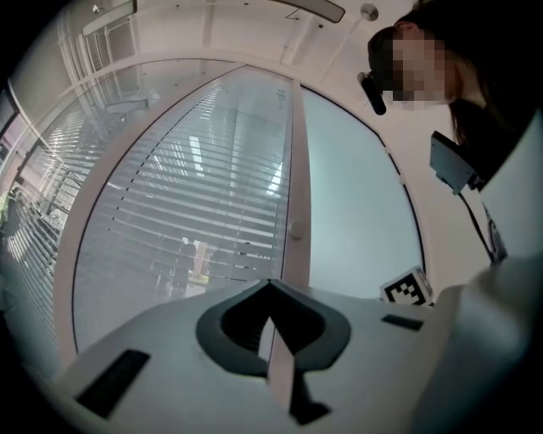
**does point 335,121 sit further than 1 m away from the lens
Return a boolean.**
false

**Depth reading at point 207,137?**
roughly 0.272 m

**Which of point 256,105 and point 265,217 is the camera farther from?**
point 256,105

